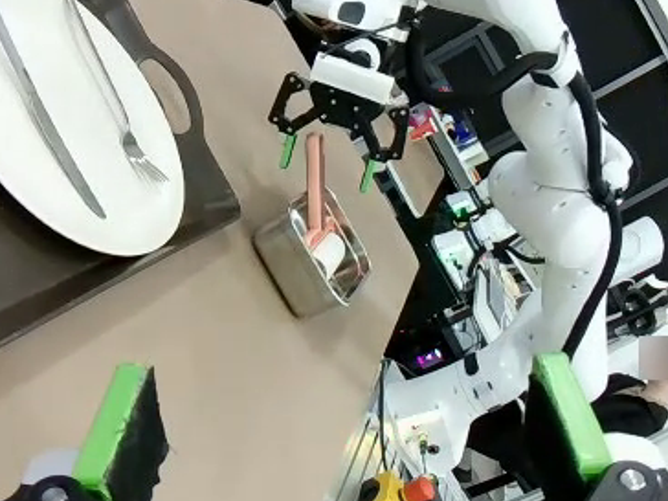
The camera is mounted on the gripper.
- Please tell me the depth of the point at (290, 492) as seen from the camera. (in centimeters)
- It's 53.6 centimeters away.
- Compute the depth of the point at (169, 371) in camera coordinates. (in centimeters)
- That's 47.4 centimeters.
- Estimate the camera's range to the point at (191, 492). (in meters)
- Roughly 0.430 meters from the viewpoint.
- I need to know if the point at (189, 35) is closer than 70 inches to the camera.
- yes
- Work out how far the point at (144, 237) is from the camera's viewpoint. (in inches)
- About 19.0 inches from the camera.
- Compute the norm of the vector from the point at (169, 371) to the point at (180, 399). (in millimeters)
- Approximately 22 millimeters.
